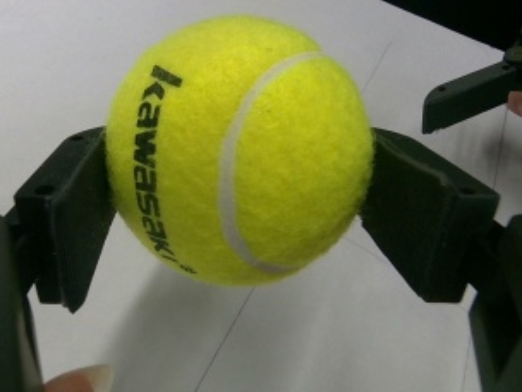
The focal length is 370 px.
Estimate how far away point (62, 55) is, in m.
0.223
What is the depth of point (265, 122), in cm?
6.4
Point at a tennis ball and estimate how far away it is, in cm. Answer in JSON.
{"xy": [239, 136], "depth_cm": 6.4}
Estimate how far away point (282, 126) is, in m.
0.065
